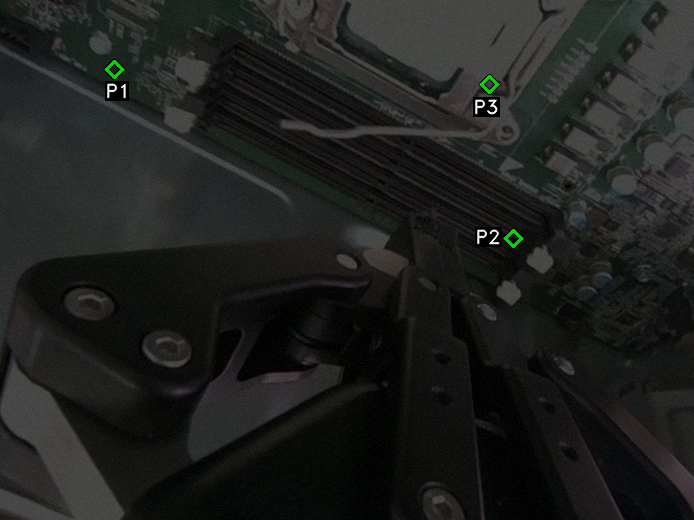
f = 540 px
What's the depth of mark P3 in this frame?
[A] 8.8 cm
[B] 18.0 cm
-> [B] 18.0 cm
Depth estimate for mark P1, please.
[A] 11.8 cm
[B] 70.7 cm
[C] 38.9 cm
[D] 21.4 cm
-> [D] 21.4 cm
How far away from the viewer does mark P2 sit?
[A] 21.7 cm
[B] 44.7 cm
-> [A] 21.7 cm
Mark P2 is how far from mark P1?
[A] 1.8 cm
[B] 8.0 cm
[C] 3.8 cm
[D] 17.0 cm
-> [D] 17.0 cm
